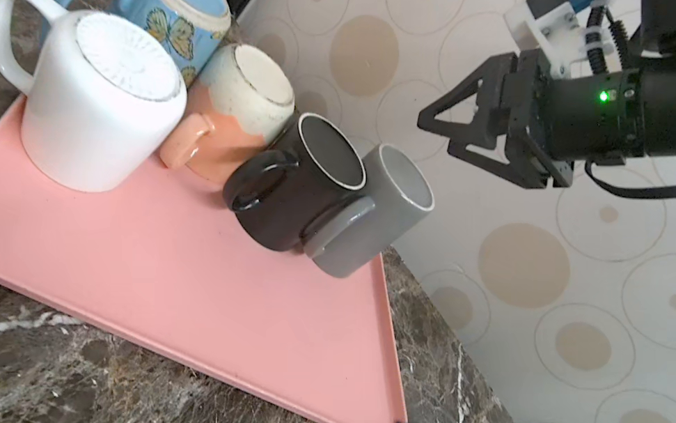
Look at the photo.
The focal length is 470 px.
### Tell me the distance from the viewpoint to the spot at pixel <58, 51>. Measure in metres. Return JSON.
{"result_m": 0.253}

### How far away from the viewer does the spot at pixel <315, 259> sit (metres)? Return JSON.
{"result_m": 0.465}

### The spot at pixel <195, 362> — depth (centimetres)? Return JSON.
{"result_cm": 29.5}

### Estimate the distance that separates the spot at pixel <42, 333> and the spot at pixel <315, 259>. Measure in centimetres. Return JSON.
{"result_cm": 26.0}

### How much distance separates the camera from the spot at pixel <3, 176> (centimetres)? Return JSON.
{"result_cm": 27.3}

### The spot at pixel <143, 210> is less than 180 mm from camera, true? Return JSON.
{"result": false}

